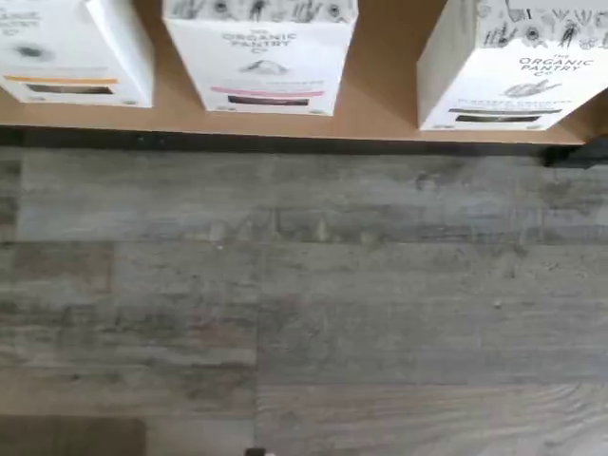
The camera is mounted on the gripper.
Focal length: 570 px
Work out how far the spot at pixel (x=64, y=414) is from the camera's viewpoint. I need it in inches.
around 22.3 in
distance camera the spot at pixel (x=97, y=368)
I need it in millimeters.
around 573 mm
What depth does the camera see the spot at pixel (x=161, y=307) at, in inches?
around 22.9 in
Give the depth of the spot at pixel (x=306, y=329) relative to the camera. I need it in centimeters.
around 58.4 cm
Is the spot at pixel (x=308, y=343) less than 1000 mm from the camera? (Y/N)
Y
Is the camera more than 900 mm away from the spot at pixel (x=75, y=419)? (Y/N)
N
